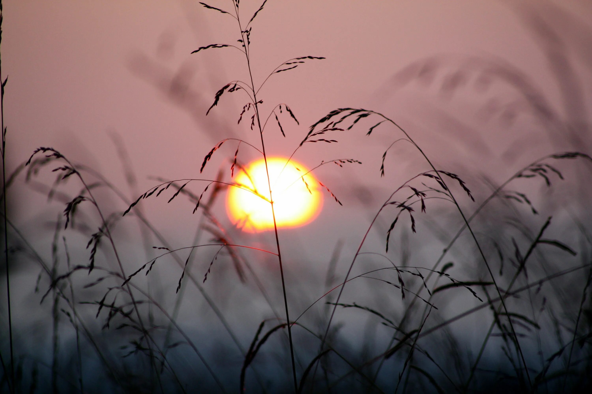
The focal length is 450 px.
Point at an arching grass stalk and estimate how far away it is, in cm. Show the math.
Position in the image: (271, 198)
Edges: (232, 3), (295, 390)
Size in the image = √((295 - 232)² + (390 - 3)²) = 392 px
Physical size ≈ 30.8 cm
Depth = focal length · physical size / size in the image = 450 · 30.8 / 392 = 35.4 cm
